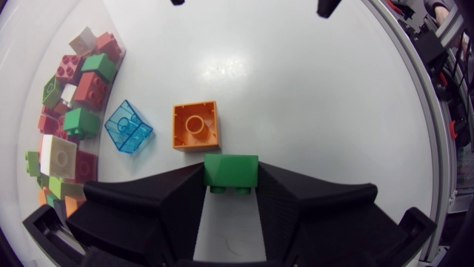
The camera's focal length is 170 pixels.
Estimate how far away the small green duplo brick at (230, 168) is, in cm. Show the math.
Real size ≈ 1.9 cm
Edge pixels: (230, 187), (231, 155)
Size in the image = √((231 − 230)² + (187 − 155)²) = 32 px
Distance = focal length × real size / size in the image = 170 × 1.9 / 32 = 10.1 cm
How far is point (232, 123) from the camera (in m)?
0.135
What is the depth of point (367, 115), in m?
0.131
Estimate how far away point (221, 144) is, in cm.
13.0
